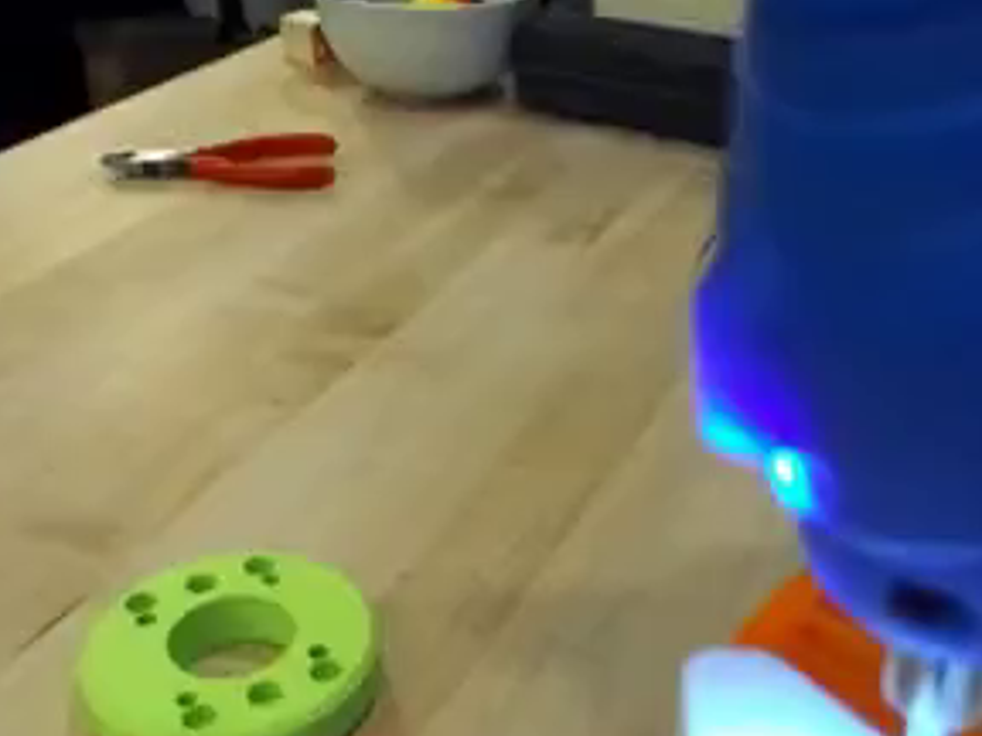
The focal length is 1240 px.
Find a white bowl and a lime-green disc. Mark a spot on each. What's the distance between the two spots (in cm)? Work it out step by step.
White bowl: at (424, 52), depth ≈ 81.0 cm
Lime-green disc: at (206, 727), depth ≈ 35.2 cm
Gap across the image ≈ 35.9 cm
Depth gap = 81.0 − 35.2 = 45.8 cm
Distance = √(gap across the image² + depth gap²) = √(35.9² + 45.8²) = 58.2 cm
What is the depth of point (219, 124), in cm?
80.3
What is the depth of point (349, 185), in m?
0.729
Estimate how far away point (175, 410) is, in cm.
52.2
